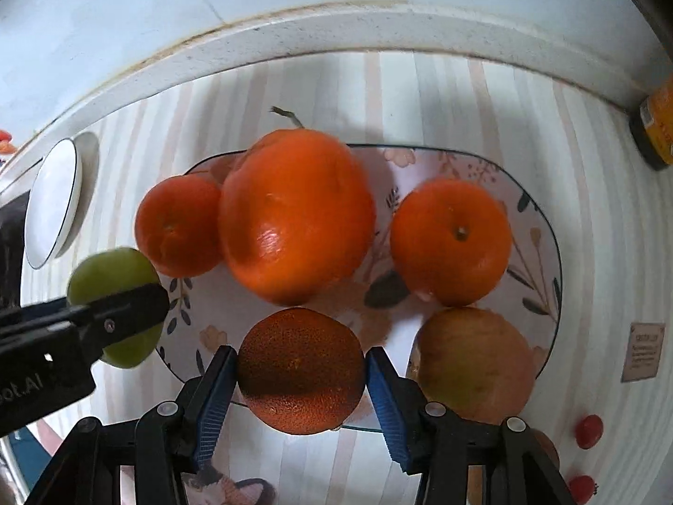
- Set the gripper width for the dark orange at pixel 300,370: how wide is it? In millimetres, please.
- Just about 48 millimetres.
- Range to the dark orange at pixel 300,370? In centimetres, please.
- 9.6 centimetres or so.
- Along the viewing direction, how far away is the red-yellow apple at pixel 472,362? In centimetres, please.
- It's 9.3 centimetres away.
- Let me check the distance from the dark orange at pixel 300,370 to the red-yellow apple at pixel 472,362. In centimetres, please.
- 6.5 centimetres
